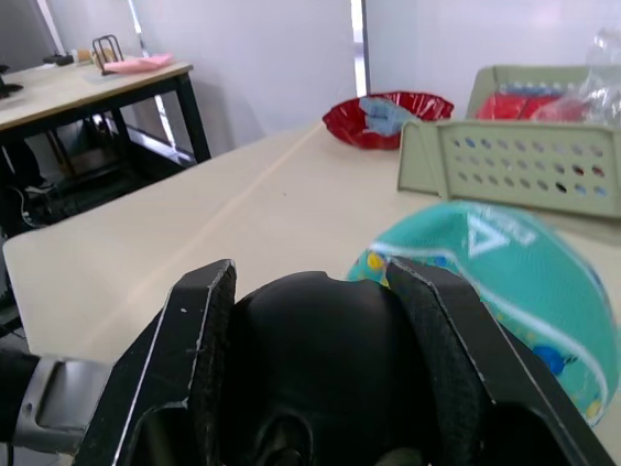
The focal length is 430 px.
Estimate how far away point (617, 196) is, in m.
0.410
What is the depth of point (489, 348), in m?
0.061
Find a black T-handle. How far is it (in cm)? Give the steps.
Location: (306, 392)
Edges: (224, 387), (429, 387)
Size in pixels = 429 - 224 = 205 px
Physical size ≈ 3.5 cm
Depth = focal length * physical size / size in pixels = 430 * 3.5 / 205 = 7.3 cm
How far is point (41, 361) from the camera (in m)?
0.286
